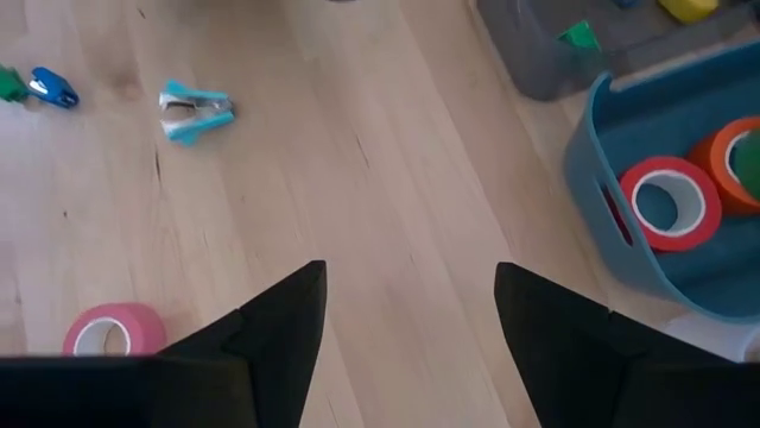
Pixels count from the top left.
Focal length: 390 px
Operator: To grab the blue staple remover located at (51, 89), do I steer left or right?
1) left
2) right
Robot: 1) left
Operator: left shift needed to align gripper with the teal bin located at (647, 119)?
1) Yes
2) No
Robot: 2) No
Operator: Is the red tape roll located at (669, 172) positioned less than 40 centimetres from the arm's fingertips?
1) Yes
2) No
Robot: 1) Yes
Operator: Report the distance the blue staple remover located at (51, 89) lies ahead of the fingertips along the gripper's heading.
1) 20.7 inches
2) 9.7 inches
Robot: 2) 9.7 inches
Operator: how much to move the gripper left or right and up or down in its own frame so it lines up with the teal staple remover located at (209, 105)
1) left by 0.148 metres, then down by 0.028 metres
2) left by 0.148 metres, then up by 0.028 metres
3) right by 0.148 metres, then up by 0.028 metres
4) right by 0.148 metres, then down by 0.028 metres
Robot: 2) left by 0.148 metres, then up by 0.028 metres
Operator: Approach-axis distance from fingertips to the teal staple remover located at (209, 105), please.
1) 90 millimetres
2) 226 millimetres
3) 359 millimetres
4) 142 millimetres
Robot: 2) 226 millimetres
